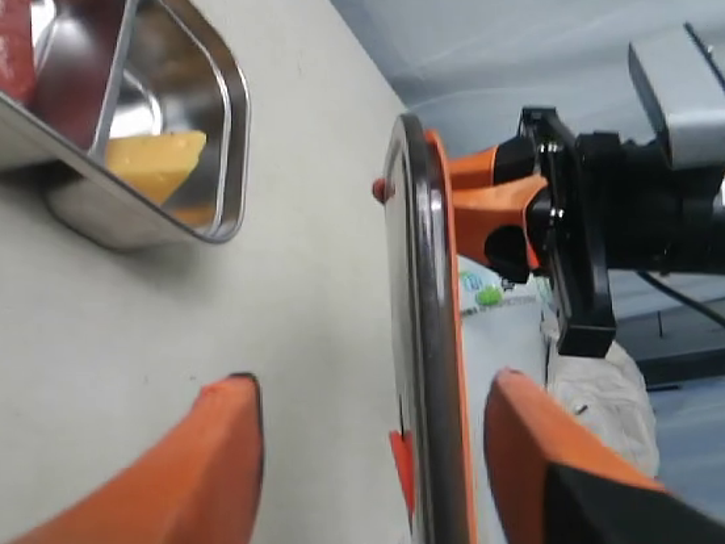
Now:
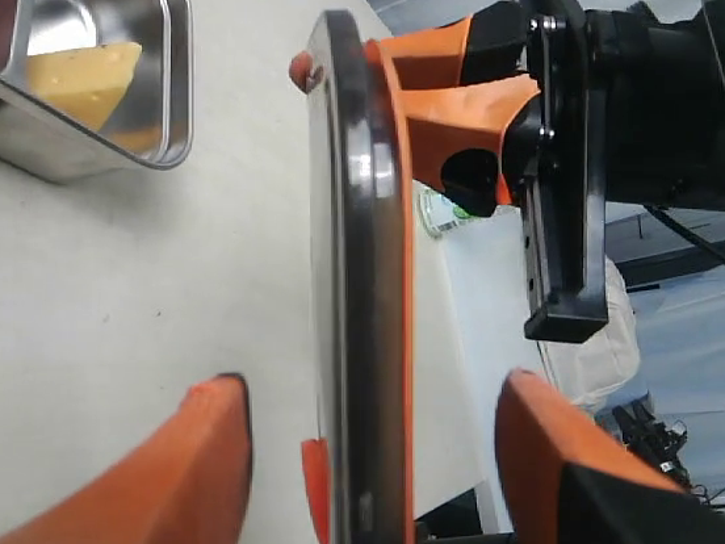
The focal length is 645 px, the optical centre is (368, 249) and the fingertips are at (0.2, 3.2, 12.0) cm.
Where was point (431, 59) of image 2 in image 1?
[471, 173]
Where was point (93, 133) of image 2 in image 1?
[157, 208]
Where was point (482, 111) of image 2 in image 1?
[508, 198]
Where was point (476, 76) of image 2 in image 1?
[502, 179]
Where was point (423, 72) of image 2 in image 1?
[466, 181]
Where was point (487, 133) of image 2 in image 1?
[513, 212]
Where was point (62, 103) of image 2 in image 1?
[133, 180]
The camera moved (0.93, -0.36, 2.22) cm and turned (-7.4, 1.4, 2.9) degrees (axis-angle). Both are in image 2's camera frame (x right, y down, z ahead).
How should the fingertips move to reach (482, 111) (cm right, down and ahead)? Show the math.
Same point in image 1: (508, 198)
Lens distortion: small
Corrected for the turn = (508, 198) rotated by (7.4, -1.4, -2.9) degrees = (489, 107)
Parallax in x = 489 - 482 = 7 px, too small to triangulate
Depth by eye ≈ 21.7 cm
Right of the camera = (x - centre x) * depth / focal length = (482 - 368) * 21.7 / 645 = 3.8 cm
Down from the camera = (y - centre y) * depth / focal length = (111 - 249) * 21.7 / 645 = -4.6 cm
Offset = (right, down, depth) - fingertips = (3.8, -4.6, 21.7) - (0.2, 3.2, 12.0) = (3.6, -7.8, 9.7) cm
Between the fingers? no
